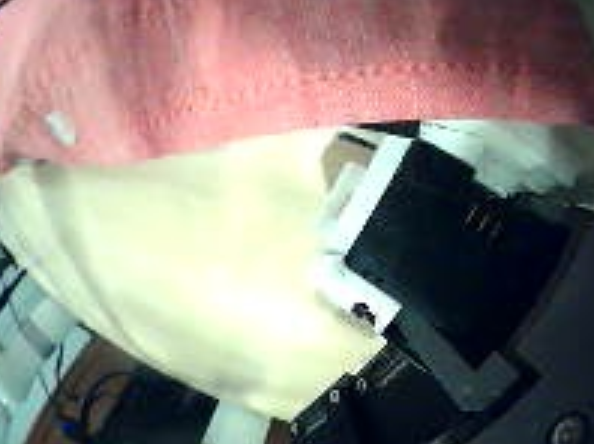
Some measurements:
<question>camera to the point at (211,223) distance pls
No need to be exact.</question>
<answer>8 cm.</answer>
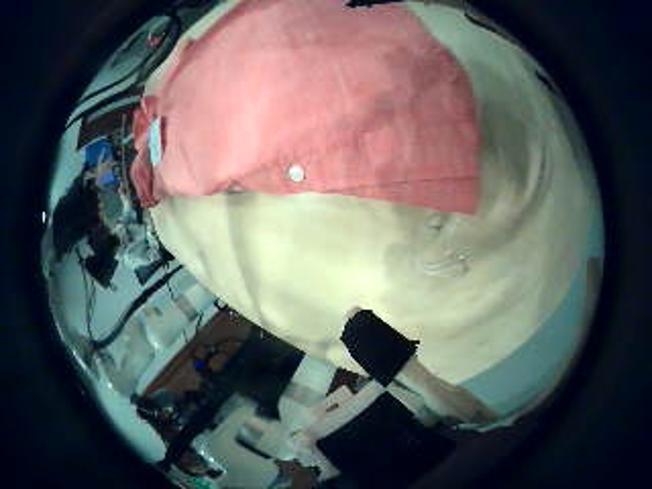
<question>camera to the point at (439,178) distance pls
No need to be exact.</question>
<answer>8 cm.</answer>
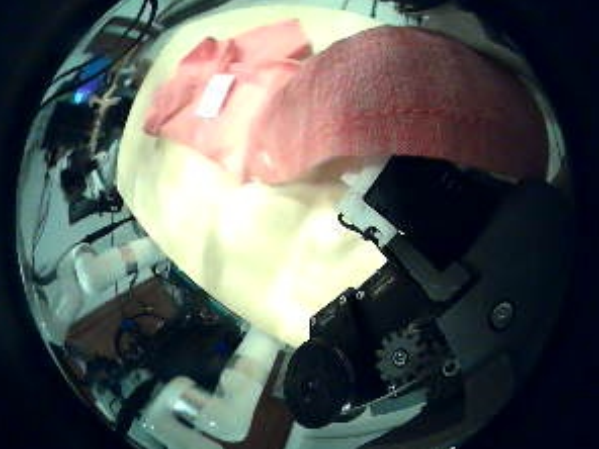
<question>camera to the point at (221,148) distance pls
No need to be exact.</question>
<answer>22 cm.</answer>
